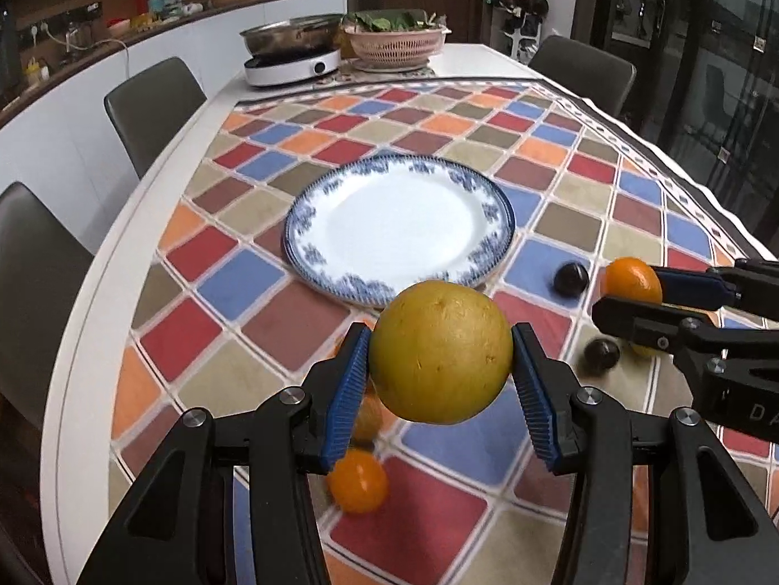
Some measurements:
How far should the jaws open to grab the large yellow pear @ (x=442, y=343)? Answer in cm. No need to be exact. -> 5 cm.
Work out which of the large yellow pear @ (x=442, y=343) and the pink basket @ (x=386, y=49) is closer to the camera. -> The large yellow pear.
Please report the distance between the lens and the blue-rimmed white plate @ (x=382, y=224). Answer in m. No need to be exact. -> 0.33 m.
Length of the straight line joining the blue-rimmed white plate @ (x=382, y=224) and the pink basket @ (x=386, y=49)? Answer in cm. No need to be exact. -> 55 cm.
